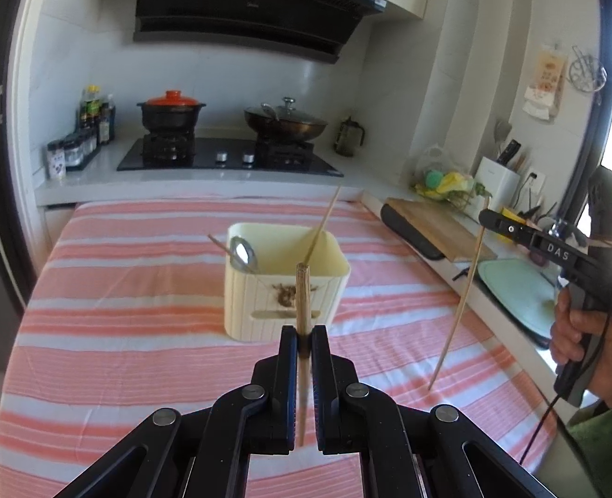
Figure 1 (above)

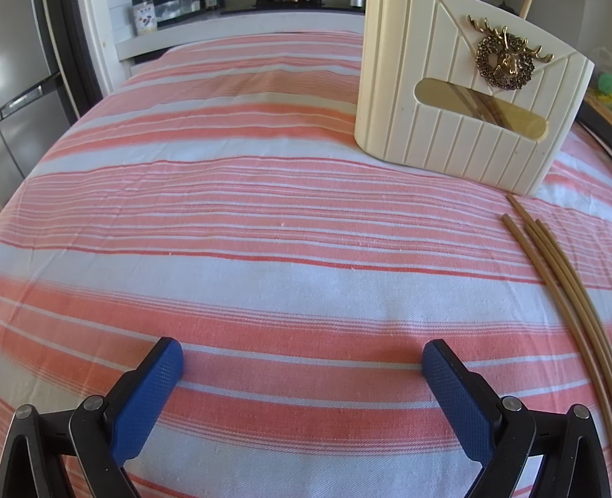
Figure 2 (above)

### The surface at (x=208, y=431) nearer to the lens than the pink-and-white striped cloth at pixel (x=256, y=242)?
Yes

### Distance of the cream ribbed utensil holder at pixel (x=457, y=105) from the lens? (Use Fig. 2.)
142 millimeters

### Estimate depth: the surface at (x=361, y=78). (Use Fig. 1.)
1257 millimeters

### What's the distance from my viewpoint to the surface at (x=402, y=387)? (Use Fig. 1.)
376 millimeters

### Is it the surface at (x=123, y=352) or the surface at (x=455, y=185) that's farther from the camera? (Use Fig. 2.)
The surface at (x=455, y=185)

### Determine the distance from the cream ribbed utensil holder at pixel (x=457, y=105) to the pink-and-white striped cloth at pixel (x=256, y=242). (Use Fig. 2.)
143 millimeters

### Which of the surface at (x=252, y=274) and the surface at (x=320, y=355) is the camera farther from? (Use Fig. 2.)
The surface at (x=252, y=274)

